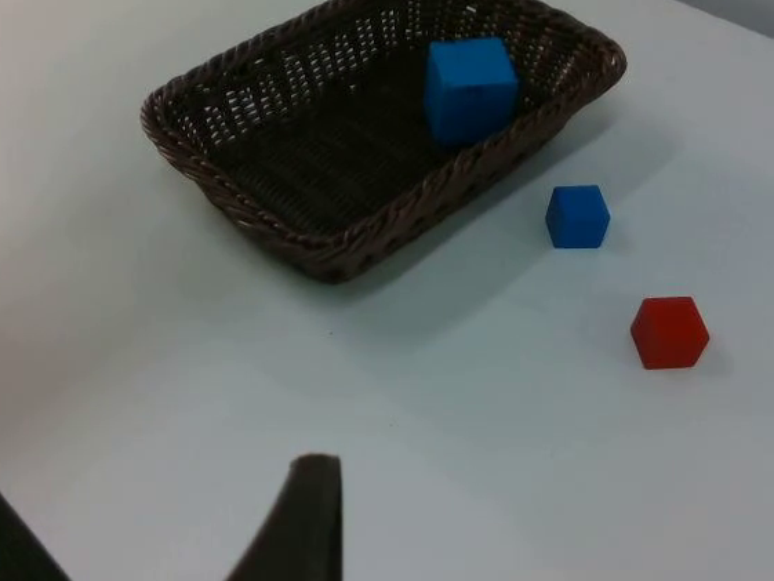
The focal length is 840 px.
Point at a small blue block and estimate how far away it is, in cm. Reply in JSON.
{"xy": [578, 218], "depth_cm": 52.2}
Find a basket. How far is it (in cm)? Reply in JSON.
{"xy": [297, 129], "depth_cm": 60.6}
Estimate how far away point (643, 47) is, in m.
0.69
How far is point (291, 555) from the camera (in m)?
0.09
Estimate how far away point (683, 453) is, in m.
0.44
